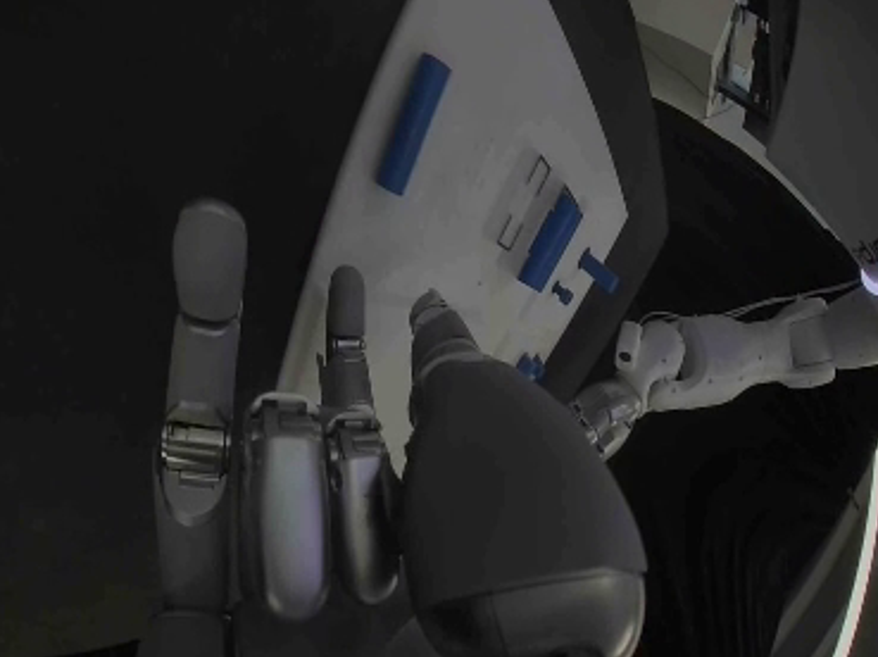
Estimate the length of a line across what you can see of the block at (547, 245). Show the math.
Real size ≈ 6.1 cm
Edges: (527, 285), (572, 201)
Size in the image = √((572 − 527)² + (285 − 201)²) = 95 px
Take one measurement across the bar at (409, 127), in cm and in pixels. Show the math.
Real size ≈ 5.0 cm
Edges: (386, 188), (437, 60)
Size in the image = √((437 − 386)² + (188 − 60)²) = 138 px
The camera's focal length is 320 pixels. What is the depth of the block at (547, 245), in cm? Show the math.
Depth = focal length × real size ÷ size in the image = 320 × 6.1 ÷ 95 = 20.5 cm
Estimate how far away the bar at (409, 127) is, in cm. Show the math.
Depth = focal length × real size ÷ size in the image = 320 × 5.0 ÷ 138 = 11.6 cm
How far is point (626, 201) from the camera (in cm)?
32.0
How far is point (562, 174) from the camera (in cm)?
21.6
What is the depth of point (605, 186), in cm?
26.7
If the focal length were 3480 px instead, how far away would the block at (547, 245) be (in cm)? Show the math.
Depth = focal length × real size ÷ size in the image = 3480 × 6.1 ÷ 95 = 223.5 cm
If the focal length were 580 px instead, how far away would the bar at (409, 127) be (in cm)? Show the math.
Depth = focal length × real size ÷ size in the image = 580 × 5.0 ÷ 138 = 21.0 cm
